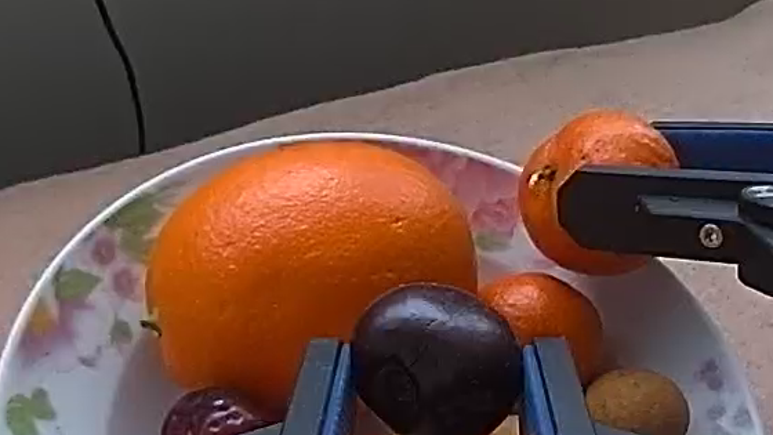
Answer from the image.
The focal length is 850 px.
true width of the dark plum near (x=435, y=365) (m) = 0.025
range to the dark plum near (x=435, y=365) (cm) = 11.3
